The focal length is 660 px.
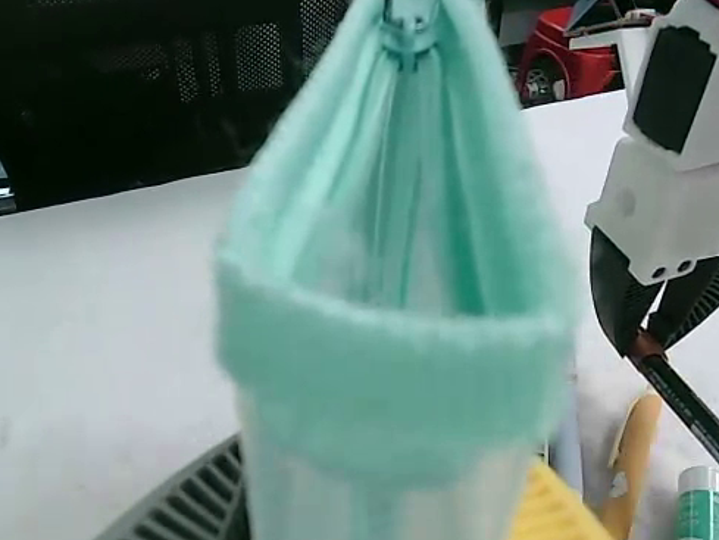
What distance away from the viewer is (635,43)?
25.2cm

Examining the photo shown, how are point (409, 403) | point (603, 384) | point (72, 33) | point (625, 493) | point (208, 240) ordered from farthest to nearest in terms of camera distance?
point (72, 33), point (208, 240), point (603, 384), point (625, 493), point (409, 403)

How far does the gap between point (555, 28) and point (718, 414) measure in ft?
5.88

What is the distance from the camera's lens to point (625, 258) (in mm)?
254

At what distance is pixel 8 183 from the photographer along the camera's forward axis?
62.2cm

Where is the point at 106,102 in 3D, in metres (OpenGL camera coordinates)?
(-0.214, 0.142, -0.560)

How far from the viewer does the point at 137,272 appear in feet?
1.31

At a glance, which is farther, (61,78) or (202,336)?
(61,78)

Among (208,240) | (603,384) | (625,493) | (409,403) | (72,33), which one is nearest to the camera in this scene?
(409,403)

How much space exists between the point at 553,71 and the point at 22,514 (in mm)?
1931

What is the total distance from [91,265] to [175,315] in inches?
3.09

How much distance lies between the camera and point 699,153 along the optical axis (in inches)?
8.56

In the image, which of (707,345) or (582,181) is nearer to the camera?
(707,345)

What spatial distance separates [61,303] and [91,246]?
57 millimetres

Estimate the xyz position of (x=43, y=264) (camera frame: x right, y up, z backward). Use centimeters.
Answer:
(-19.7, 0.4, -40.6)

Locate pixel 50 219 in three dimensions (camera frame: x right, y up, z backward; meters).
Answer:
(-0.211, 0.034, -0.445)

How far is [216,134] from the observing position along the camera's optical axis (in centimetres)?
60.1

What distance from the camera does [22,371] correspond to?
333mm

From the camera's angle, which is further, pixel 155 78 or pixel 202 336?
pixel 155 78

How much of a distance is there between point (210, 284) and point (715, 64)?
0.899ft

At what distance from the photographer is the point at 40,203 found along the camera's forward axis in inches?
24.31

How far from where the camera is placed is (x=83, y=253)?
16.30 inches

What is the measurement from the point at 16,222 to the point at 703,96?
411 mm
